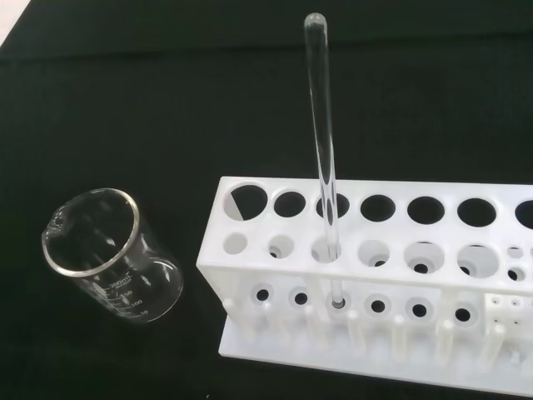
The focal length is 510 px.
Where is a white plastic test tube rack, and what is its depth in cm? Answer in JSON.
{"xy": [441, 303], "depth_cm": 30.2}
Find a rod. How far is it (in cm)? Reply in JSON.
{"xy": [315, 25], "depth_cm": 17.9}
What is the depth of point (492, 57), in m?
0.488
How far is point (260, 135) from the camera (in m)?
0.492
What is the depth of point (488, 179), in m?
0.415
